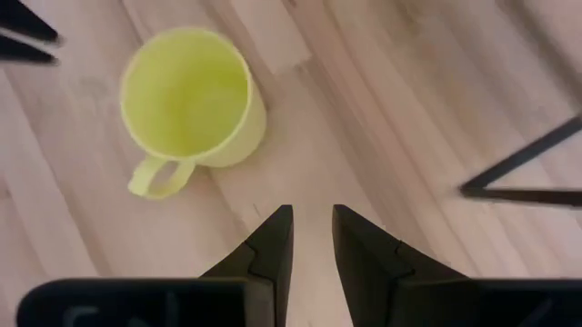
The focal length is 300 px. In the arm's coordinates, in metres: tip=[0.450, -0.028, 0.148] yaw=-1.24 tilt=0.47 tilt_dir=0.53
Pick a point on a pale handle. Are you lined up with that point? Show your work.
Pale handle: pixel (140, 186)
Where the gripper would land: (317, 203)
Offset right in the picture ≈ -0.118 m
Offset up in the picture ≈ 0.013 m
Picture right, in the arm's axes = (cos(yaw), sin(yaw)) = (cos(-1.24), sin(-1.24)) = (0.325, -0.946)
Picture up, in the arm's axes = (-sin(yaw), cos(yaw)) = (0.946, 0.325)
Move = offset right * picture right + offset up * picture up = -0.118 * (0.325, -0.946) + 0.013 * (0.946, 0.325) = (-0.026, 0.116) m
Goal = tip + move = (0.450, -0.028) + (-0.026, 0.116) = (0.424, 0.088) m
Length of the move = sqrt((-0.026)^2 + 0.116^2) = 0.119 m
Lined up (within 0.02 m)? 0.119 >= 0.02, so no
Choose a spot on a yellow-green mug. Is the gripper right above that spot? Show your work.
Yellow-green mug: pixel (195, 114)
Where the gripper would land: (317, 203)
Offset right in the picture ≈ -0.114 m
Offset up in the picture ≈ 0.083 m
Picture right, in the arm's axes = (cos(yaw), sin(yaw)) = (cos(-1.24), sin(-1.24)) = (0.325, -0.946)
Picture up, in the arm's axes = (-sin(yaw), cos(yaw)) = (0.946, 0.325)
Move = offset right * picture right + offset up * picture up = -0.114 * (0.325, -0.946) + 0.083 * (0.946, 0.325) = (0.041, 0.135) m
Goal = tip + move = (0.450, -0.028) + (0.041, 0.135) = (0.491, 0.107) m
Length of the move = sqrt(0.041^2 + 0.135^2) = 0.141 m
Lined up (within 0.02 m)? 0.141 >= 0.02, so no
